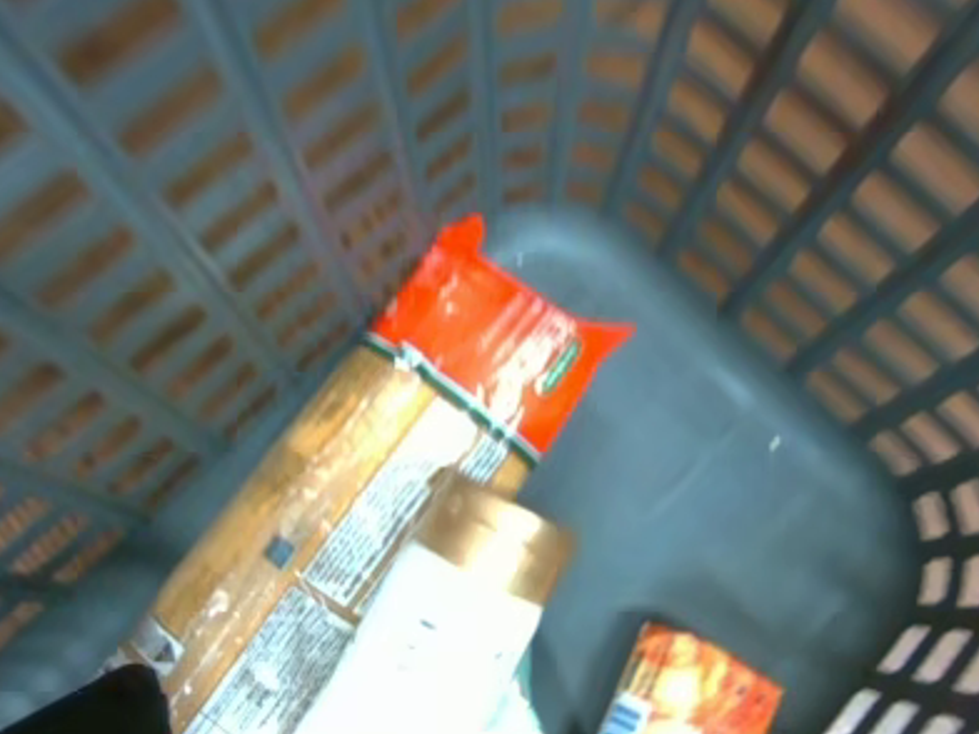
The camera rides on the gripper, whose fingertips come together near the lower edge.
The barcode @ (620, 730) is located 0.19m from the end effector's fingertips.
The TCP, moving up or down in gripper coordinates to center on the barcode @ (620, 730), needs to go 0.14m down.
